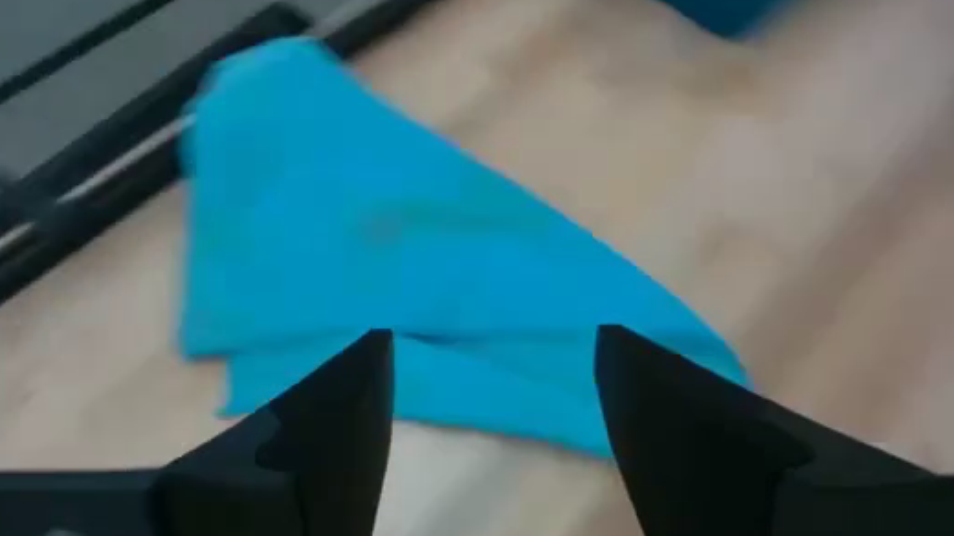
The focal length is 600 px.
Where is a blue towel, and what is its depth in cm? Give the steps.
Pixel: (360, 232)
Endpoints: (185, 166), (594, 455)
Apparent size = sqrt((594 - 185)^2 + (455 - 166)^2) = 501 px
True size ≈ 30.6 cm
Distance = focal length * true size / apparent size = 600 * 30.6 / 501 = 36.6 cm
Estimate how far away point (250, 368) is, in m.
0.327
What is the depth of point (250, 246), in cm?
36.1
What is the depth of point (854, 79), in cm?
41.0
